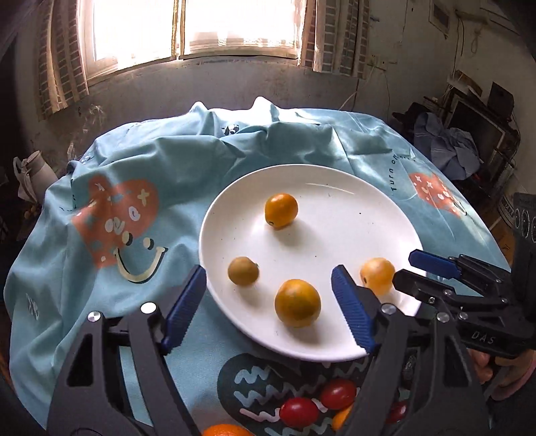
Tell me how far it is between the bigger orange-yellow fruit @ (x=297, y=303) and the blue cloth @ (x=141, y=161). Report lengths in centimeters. Roughly 24.7 cm.
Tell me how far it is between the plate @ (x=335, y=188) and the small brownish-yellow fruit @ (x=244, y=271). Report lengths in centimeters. Roughly 19.1 cm.
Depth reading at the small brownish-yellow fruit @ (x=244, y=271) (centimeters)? Roughly 17.4 cm.
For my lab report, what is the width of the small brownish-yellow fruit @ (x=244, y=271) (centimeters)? Roughly 2.8 cm.
